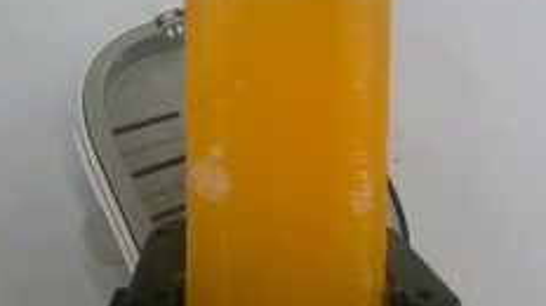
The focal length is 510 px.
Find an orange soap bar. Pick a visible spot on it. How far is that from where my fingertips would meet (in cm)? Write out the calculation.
Where the fingertips would meet: pixel (265, 260), depth ≈ 11.2 cm
Orange soap bar: pixel (285, 36), depth ≈ 7.3 cm
Forward = object depth - fingertip depth = 7.3 - 11.2 = -3.9 cm
Right of the fingertips ≈ 0.0 cm
Down from the fingertips ≈ -3.4 cm
Total distance = sqrt(forward^2 + right^2 + down^2) = sqrt((-3.9)^2 + 0.0^2 + (-3.4)^2) = 5.2 cm
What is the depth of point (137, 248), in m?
0.16
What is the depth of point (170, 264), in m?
0.09
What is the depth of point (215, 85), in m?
0.07
